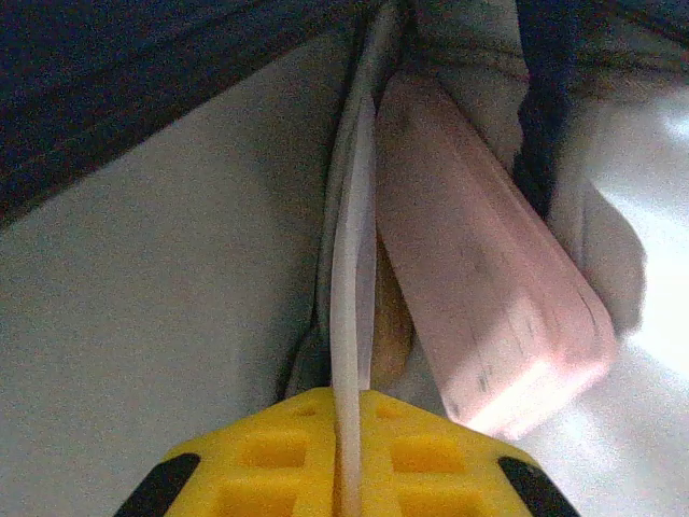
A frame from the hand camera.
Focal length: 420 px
### What's the distance from my viewpoint to the spot at [315, 419], in mm?
75 millimetres.

### How much larger is the depth of the spot at [559, 151] than that of the spot at [684, 156], in mm?
33 millimetres.

### Guess how far the spot at [483, 159] is from the lens. (Unit: mm)
168 millimetres.

### What's the depth to the spot at [664, 58], in mm?
113 millimetres.

### Depth of the spot at [451, 501] from the viewer, in mm?
59 millimetres.

### Give the depth of the spot at [212, 450] relative to the camera. (Unit: mm)
65 millimetres.

### distance from the spot at [483, 159] to the spot at [212, 450], in mm?
145 millimetres.

### How much distance lies between the spot at [664, 58] and the spot at [451, 501], point to point, in mm?
125 millimetres.

